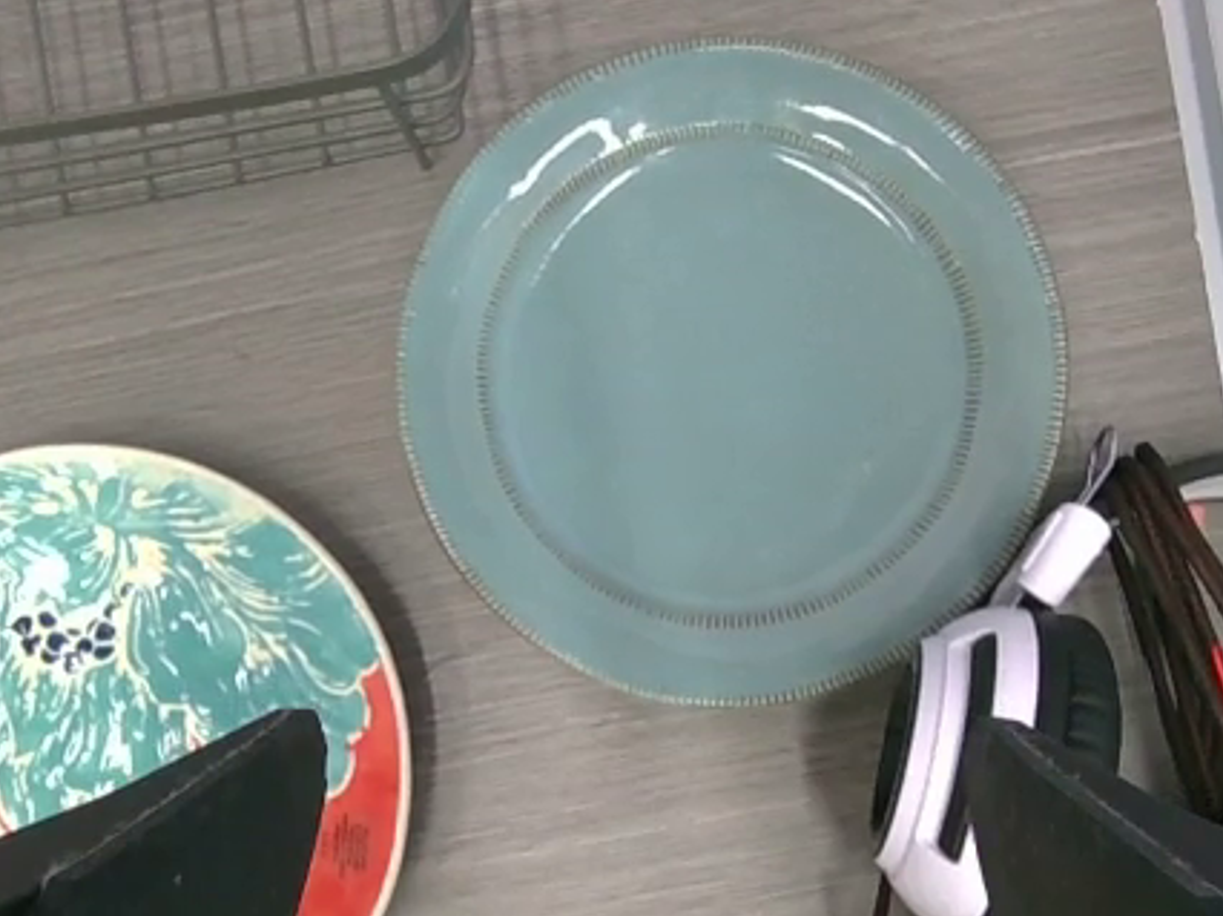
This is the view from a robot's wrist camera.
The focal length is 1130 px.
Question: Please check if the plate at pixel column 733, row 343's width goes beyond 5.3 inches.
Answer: Yes

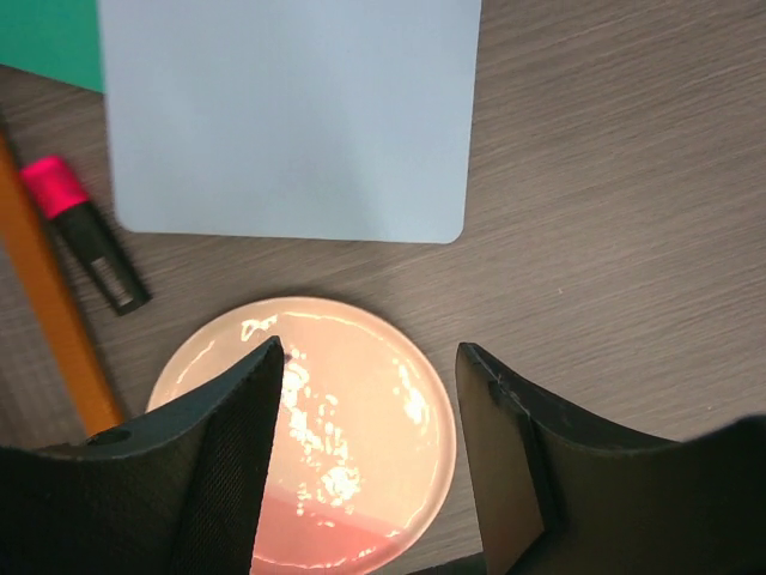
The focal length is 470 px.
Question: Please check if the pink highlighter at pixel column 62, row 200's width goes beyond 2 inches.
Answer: No

